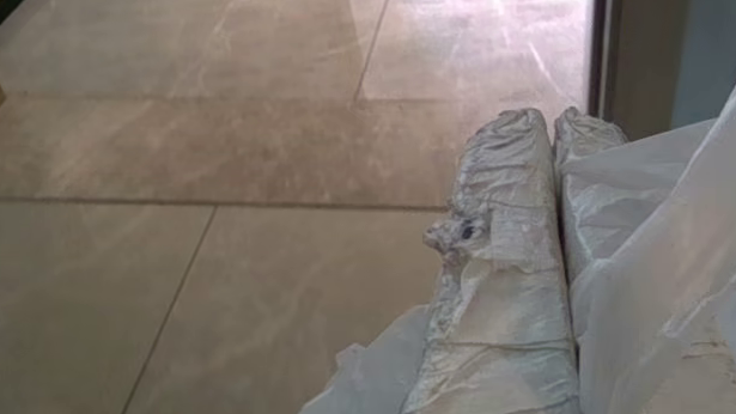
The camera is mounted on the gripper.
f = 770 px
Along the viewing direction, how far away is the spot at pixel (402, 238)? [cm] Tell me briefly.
Estimated at 106 centimetres.

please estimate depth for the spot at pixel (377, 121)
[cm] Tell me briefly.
I'd say 124 centimetres.

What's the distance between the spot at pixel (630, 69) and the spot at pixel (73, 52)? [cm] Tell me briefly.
Estimated: 107 centimetres.

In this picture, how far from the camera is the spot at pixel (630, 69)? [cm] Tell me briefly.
Roughly 86 centimetres.

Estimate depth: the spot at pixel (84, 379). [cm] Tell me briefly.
97 centimetres from the camera.

